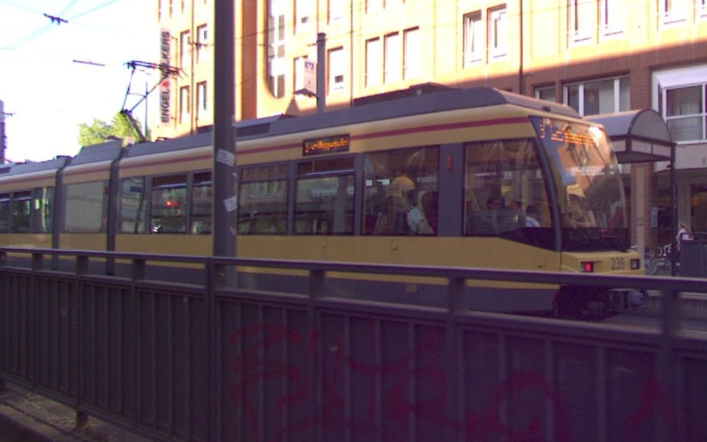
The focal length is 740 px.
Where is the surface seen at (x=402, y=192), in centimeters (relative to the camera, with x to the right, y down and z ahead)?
(85, -47, 1254)

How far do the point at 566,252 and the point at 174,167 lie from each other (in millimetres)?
9713

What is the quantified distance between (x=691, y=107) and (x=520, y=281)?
1540cm

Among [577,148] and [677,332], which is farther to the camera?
[577,148]

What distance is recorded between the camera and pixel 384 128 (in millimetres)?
11042

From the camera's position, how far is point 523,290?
919cm

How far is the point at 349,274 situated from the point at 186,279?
17.0 ft

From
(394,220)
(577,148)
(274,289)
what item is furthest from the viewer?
(394,220)

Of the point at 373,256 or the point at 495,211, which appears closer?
the point at 495,211

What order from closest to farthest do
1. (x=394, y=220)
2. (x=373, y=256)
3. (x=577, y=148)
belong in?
(x=577, y=148), (x=373, y=256), (x=394, y=220)

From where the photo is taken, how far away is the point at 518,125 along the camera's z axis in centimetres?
937

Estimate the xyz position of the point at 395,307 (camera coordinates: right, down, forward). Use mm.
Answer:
(650, 1283, 11245)

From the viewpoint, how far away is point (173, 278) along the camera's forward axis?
1603cm

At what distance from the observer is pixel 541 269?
29.9 feet

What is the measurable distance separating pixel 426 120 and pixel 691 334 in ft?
15.0

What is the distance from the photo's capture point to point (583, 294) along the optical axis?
31.5 feet

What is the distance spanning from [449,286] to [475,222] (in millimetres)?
915

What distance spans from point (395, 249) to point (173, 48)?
39.9m

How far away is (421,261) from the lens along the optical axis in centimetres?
1019

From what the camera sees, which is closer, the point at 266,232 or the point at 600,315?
the point at 600,315

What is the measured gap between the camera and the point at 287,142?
13.0 m

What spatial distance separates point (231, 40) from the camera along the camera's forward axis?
139 inches

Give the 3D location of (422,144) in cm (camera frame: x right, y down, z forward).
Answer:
(99, -105, 1038)
